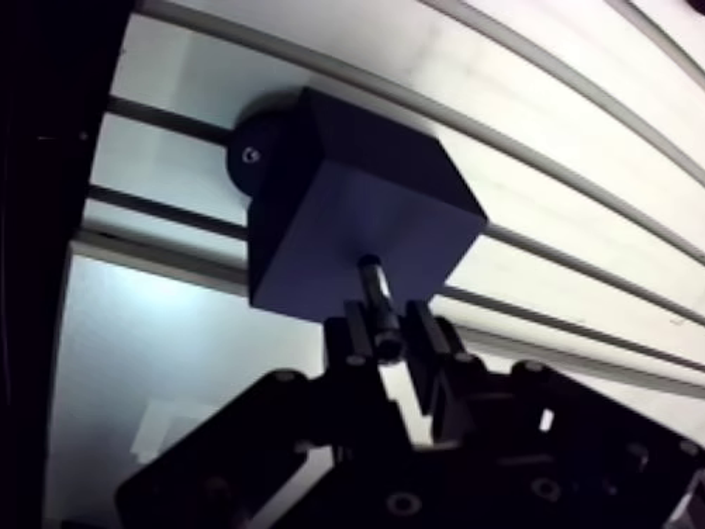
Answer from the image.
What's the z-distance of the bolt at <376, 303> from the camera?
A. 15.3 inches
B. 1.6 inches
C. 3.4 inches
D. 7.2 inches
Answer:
D
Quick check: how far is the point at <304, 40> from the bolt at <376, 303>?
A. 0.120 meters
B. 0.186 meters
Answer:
A
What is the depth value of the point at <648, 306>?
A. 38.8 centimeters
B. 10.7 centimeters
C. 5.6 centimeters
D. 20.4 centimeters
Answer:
A
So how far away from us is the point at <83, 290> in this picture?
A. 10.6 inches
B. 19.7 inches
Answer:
A
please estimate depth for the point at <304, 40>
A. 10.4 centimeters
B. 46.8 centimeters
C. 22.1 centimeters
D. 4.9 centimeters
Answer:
C
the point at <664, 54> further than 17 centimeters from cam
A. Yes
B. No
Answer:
A
